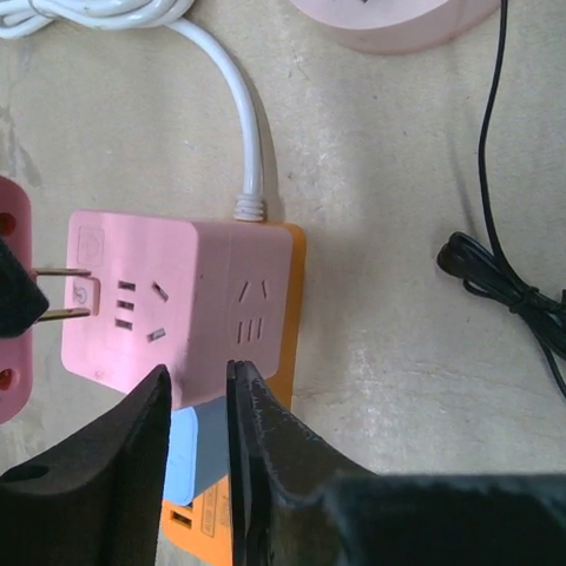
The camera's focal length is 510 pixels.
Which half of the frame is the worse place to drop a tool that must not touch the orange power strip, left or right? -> left
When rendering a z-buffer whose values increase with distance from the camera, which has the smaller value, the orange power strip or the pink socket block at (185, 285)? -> the pink socket block
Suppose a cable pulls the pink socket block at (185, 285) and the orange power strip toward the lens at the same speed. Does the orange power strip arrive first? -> no
